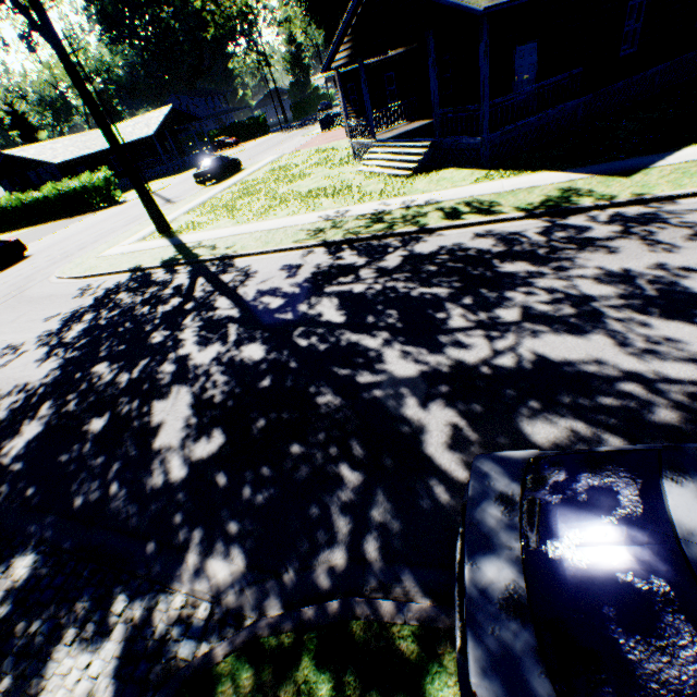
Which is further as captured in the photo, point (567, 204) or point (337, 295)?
point (567, 204)

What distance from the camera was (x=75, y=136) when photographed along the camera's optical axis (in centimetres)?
4284

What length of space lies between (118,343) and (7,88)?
111598 millimetres

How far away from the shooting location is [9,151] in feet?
121

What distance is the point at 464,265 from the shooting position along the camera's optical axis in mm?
7848

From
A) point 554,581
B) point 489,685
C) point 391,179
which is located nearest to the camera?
point 489,685

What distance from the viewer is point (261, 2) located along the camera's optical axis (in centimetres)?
5612

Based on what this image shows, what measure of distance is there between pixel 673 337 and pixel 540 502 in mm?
4171

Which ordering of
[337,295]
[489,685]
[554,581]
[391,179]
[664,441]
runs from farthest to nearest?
[391,179] → [337,295] → [664,441] → [554,581] → [489,685]

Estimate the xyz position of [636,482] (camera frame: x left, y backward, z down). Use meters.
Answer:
(-1.78, -2.16, 0.83)

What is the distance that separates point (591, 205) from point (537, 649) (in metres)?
9.55

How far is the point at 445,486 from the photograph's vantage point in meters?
3.99

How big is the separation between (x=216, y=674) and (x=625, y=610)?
10.7 ft

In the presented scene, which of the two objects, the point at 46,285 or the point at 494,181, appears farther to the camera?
the point at 46,285

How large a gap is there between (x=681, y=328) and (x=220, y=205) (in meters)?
21.2

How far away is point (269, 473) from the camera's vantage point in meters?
4.69

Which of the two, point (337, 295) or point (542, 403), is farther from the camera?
point (337, 295)

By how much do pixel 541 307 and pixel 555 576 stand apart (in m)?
4.93

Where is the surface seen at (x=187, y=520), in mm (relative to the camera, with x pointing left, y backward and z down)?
(2044, -4434, 2182)

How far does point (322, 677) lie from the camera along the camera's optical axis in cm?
287

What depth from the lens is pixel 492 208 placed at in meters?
9.72

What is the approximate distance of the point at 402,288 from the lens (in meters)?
7.71

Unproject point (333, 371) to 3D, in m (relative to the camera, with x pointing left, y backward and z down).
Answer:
(0.25, -6.01, 0.40)
